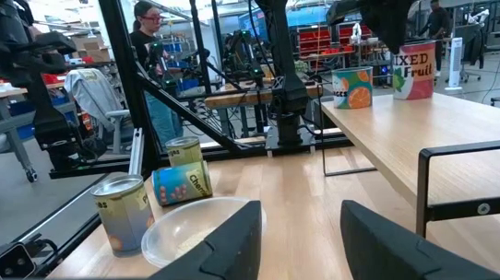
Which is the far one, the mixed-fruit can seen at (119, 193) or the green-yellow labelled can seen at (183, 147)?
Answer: The green-yellow labelled can
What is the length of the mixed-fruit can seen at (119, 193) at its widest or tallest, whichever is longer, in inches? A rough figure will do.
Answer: About 4 in
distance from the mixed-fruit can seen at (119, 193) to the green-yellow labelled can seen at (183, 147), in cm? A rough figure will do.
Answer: About 20 cm
